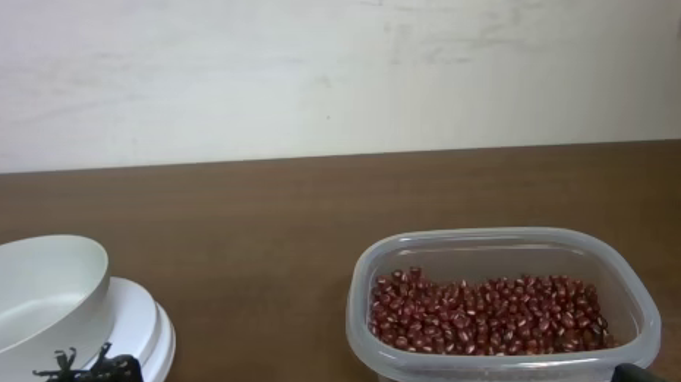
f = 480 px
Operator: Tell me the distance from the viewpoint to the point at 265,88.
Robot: 0.610 metres
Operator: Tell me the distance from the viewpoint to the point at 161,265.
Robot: 0.452 metres
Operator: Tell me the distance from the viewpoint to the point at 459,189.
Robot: 0.519 metres
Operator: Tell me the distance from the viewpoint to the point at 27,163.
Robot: 0.693 metres
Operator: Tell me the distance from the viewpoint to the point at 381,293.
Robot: 0.285 metres
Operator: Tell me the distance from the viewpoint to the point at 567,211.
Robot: 0.458 metres
